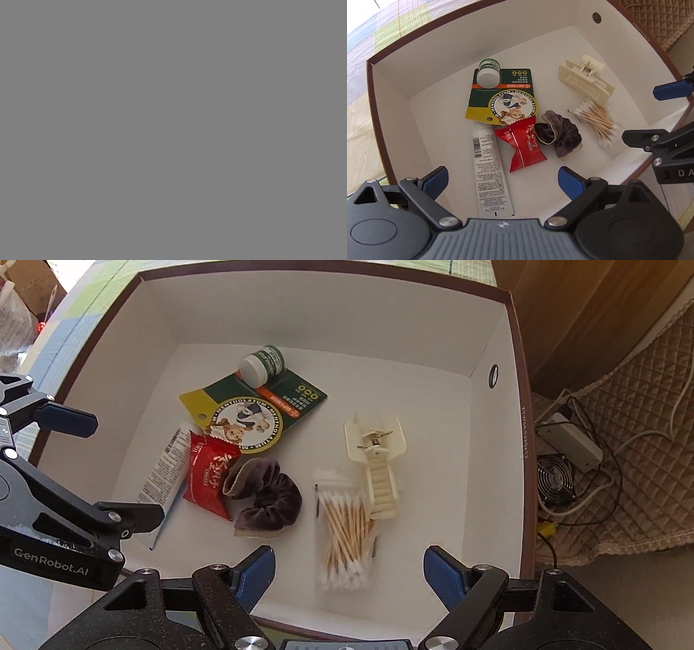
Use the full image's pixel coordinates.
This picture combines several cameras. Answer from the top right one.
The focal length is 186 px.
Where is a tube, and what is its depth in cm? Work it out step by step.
Location: (491, 174)
Opposite edges: (474, 174), (503, 171)
Apparent size = sqrt((503 - 474)^2 + (174 - 171)^2) = 29 px
Actual size: about 3.7 cm
Depth = focal length * actual size / apparent size = 186 * 3.7 / 29 = 23.7 cm
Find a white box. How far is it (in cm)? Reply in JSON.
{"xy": [390, 104], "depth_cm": 19.5}
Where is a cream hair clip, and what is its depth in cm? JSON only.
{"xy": [584, 82], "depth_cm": 23.5}
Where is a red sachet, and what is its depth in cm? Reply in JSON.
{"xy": [523, 147], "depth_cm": 21.4}
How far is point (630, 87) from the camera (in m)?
0.260
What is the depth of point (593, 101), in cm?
24.8
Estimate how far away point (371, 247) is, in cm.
3.8
